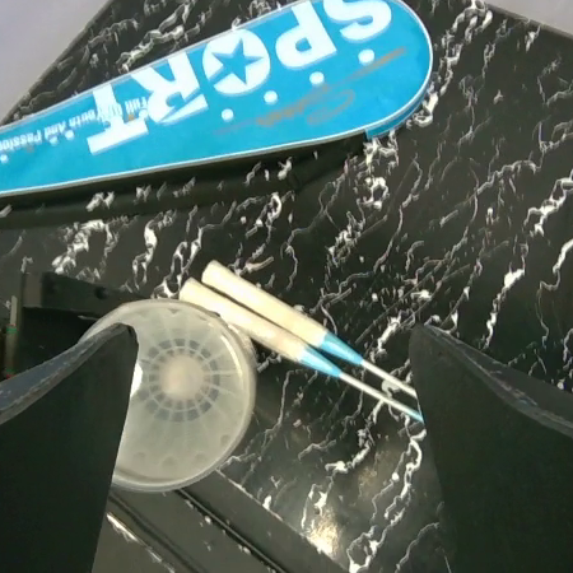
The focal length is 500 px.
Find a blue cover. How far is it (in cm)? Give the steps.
Pixel: (331, 66)
Opposite edges: (21, 119), (430, 50)
Size in pixels = √((430 − 21)² + (119 − 50)²) = 415 px
Physical size ≈ 57.6 cm
Depth = focal length × physical size / size in pixels = 500 × 57.6 / 415 = 69.4 cm
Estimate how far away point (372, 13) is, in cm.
67.7
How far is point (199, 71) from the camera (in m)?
0.695
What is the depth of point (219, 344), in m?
0.188
